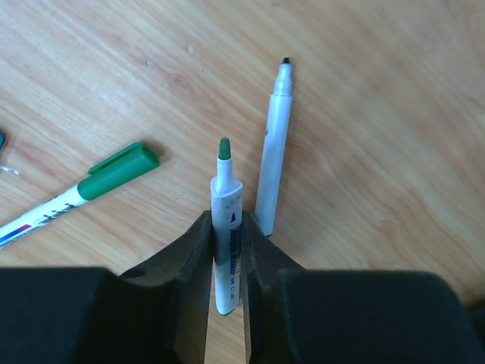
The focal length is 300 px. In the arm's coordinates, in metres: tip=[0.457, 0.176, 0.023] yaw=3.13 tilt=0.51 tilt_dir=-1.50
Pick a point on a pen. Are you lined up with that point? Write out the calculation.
Pen: pixel (280, 101)
Going straight down, the gripper lands at: (227, 218)
Offset right in the picture ≈ 0.023 m
Offset up in the picture ≈ 0.058 m
Picture right, in the arm's axes = (cos(yaw), sin(yaw)) = (cos(3.13), sin(3.13)) = (-1.000, 0.012)
Picture up, in the arm's axes = (-sin(yaw), cos(yaw)) = (-0.012, -1.000)
Move = offset right · picture right + offset up · picture up = 0.023 · (-1.000, 0.012) + 0.058 · (-0.012, -1.000) = (-0.024, -0.058) m
New position = tip + move = (0.457, 0.176) + (-0.024, -0.058) = (0.433, 0.118) m
Length of the move = √((-0.024)² + (-0.058)²) = 0.063 m
Lined up (within 0.02 m)? 0.063 ≥ 0.02, so no
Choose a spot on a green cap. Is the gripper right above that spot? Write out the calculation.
Green cap: pixel (132, 162)
Going straight down, the gripper lands at: (227, 218)
Offset right in the picture ≈ -0.041 m
Offset up in the picture ≈ 0.032 m
Picture right, in the arm's axes = (cos(yaw), sin(yaw)) = (cos(3.13), sin(3.13)) = (-1.000, 0.012)
Picture up, in the arm's axes = (-sin(yaw), cos(yaw)) = (-0.012, -1.000)
Move = offset right · picture right + offset up · picture up = -0.041 · (-1.000, 0.012) + 0.032 · (-0.012, -1.000) = (0.041, -0.032) m
New position = tip + move = (0.457, 0.176) + (0.041, -0.032) = (0.498, 0.144) m
Length of the move = √(0.041² + (-0.032)²) = 0.052 m
Lined up (within 0.02 m)? 0.052 ≥ 0.02, so no
